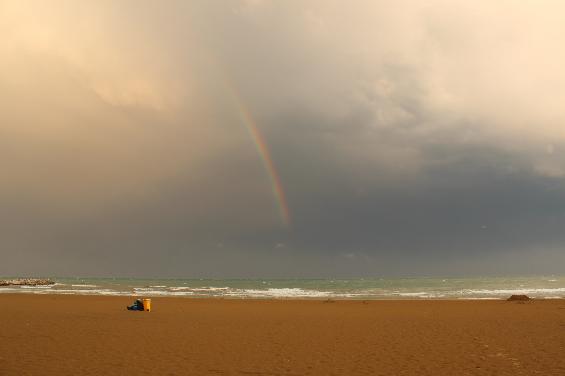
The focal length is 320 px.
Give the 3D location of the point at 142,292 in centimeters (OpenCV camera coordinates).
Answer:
(-2008, 1500, 4569)

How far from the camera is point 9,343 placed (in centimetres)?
1093

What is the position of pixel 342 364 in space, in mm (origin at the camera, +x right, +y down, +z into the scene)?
(1729, 5047, 9148)

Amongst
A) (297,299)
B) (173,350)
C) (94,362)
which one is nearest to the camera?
(94,362)

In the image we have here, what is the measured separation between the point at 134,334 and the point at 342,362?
8.85 meters

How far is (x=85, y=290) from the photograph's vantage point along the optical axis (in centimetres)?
4922

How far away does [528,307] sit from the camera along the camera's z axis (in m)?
22.7

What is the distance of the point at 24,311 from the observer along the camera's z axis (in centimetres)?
1959

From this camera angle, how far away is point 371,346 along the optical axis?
11320 millimetres

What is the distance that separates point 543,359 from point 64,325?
18.6 m

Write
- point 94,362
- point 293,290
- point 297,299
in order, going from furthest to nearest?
point 293,290, point 297,299, point 94,362

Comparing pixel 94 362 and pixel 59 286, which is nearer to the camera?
pixel 94 362

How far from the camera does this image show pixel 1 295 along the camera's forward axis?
34.3 metres

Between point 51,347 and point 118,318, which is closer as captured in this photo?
point 51,347

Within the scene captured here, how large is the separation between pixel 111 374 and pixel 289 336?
7125mm

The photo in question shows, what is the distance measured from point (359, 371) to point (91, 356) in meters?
7.79

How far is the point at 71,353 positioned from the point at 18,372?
191 cm

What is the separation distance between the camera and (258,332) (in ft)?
46.1

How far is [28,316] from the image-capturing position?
681 inches

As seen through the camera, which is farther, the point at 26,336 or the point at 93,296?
the point at 93,296

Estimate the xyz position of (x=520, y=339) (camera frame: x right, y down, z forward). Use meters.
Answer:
(9.05, 5.78, 12.16)

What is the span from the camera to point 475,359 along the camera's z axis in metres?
9.62

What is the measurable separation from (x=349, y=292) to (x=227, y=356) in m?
44.2
